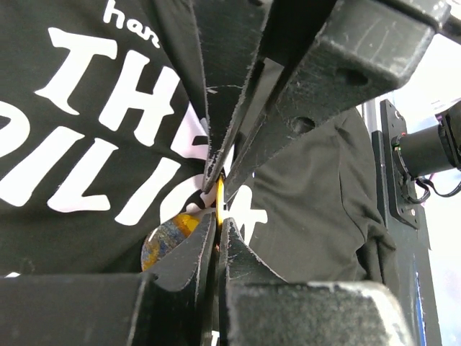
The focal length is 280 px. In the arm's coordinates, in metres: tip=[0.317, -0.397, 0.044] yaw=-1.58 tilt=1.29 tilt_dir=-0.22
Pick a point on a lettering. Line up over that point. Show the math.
Lettering: at (83, 47)
Where the gripper would land: (198, 228)
Gap right in the image ~ -0.079 m
Gap up in the image ~ 0.087 m
Image right, in the arm's axes = (cos(yaw), sin(yaw)) = (cos(-1.58), sin(-1.58)) = (-0.009, -1.000)
Image up, in the arm's axes = (-sin(yaw), cos(yaw)) = (1.000, -0.009)
Move = gap right * image right + gap up * image up = -0.079 * (-0.009, -1.000) + 0.087 * (1.000, -0.009) = (0.088, 0.078) m
Goal = tip + move = (0.317, -0.397) + (0.088, 0.078) = (0.405, -0.319) m
Length of the move = sqrt(0.088**2 + 0.078**2) = 0.118 m
Lined up already (within 0.02 m)? 0.118 >= 0.02, so no
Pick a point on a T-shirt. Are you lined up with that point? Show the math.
T-shirt: at (104, 147)
Where the gripper would land: (198, 228)
Gap right in the image ~ -0.058 m
Gap up in the image ~ 0.035 m
Image right, in the arm's axes = (cos(yaw), sin(yaw)) = (cos(-1.58), sin(-1.58)) = (-0.009, -1.000)
Image up, in the arm's axes = (-sin(yaw), cos(yaw)) = (1.000, -0.009)
Move = gap right * image right + gap up * image up = -0.058 * (-0.009, -1.000) + 0.035 * (1.000, -0.009) = (0.036, 0.058) m
Goal = tip + move = (0.317, -0.397) + (0.036, 0.058) = (0.353, -0.339) m
Length of the move = sqrt(0.036**2 + 0.058**2) = 0.068 m
Lined up (within 0.02 m)? 0.068 >= 0.02, so no
